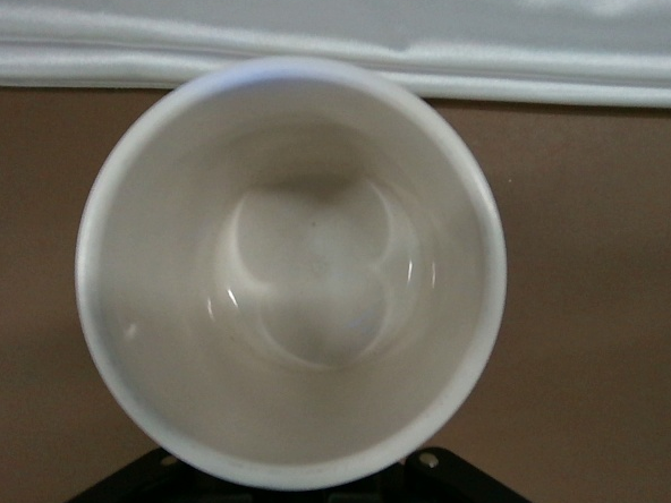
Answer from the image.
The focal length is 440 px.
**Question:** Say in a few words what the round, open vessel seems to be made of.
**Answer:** Glazed ceramic, by the look of it

**Question:** Tell me how far into the scene the spot at pixel <312, 245> sits, measured from the camera. Tell me briefly.
**Answer:** The depth is 167 millimetres.

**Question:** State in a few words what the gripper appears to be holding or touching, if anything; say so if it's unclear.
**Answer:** Possibly the white cup; contact is unclear

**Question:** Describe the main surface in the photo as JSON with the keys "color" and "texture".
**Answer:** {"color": "brown", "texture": "smooth"}

**Question:** Along the camera's optical axis, how much farther is the spot at pixel <42, 406> than the mug at <292, 267>? Tell me briefly.
**Answer:** Approximately 79 millimetres.

